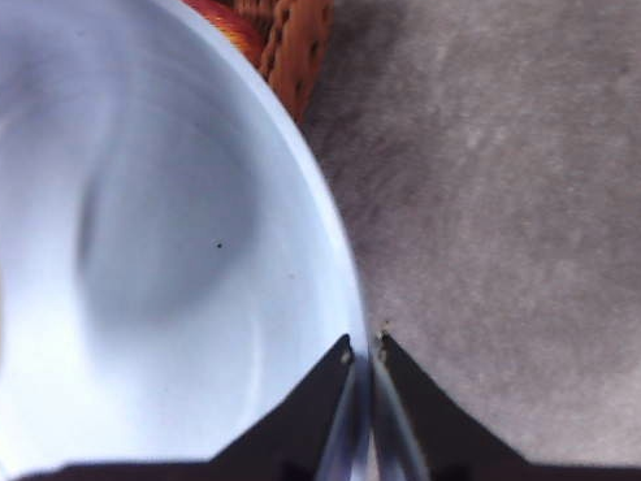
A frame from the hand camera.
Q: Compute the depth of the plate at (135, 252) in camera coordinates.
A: 186 millimeters
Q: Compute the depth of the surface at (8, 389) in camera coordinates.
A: 203 millimeters
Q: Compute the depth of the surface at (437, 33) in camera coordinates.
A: 285 millimeters
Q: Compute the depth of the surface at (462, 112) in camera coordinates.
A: 272 millimeters
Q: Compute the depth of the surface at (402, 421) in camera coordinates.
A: 91 millimeters
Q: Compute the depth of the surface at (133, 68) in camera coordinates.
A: 168 millimeters
